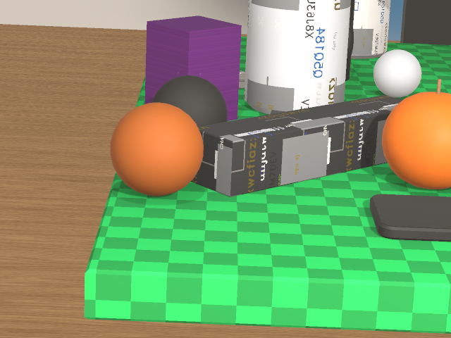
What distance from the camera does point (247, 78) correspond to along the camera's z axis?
1088 millimetres

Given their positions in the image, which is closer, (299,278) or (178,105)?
(299,278)

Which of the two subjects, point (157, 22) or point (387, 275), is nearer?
point (387, 275)

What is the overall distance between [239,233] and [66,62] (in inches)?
157.06

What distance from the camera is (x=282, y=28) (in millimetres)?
1049

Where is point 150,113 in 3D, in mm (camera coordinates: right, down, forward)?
(-48, -35, 825)

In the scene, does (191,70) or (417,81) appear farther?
(417,81)

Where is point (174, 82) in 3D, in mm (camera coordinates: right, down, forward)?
(-37, -62, 935)

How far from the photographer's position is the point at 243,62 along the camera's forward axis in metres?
1.28

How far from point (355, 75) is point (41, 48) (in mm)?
3791

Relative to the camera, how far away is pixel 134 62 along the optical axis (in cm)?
475.8

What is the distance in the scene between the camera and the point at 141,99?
1.11 meters

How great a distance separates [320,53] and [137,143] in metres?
0.28

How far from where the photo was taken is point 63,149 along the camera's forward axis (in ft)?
11.74

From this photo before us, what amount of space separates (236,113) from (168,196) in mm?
221

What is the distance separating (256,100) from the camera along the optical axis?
1.08 meters

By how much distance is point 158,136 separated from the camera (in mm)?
817
